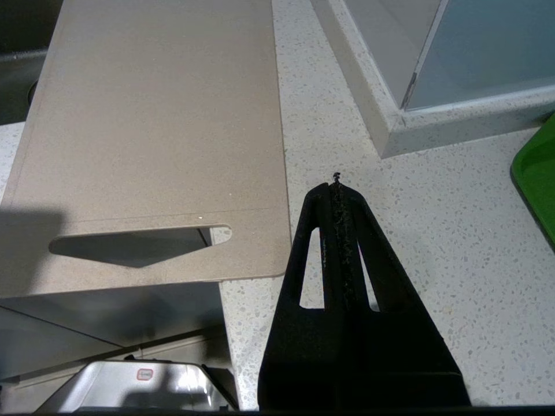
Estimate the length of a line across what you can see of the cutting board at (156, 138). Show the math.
True size: about 26.4 cm
Edge pixels: (17, 150), (281, 129)
Size in the image = sqrt((281 - 17)^2 + (150 - 129)^2) = 265 px
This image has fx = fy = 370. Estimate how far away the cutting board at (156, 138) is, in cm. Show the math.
Depth = focal length * true size / size in the image = 370 * 26.4 / 265 = 36.9 cm
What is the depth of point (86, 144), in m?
0.373
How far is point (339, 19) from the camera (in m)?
0.376
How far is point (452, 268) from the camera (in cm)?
31.3
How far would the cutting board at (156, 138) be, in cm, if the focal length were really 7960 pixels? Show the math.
Depth = focal length * true size / size in the image = 7960 * 26.4 / 265 = 793.0 cm
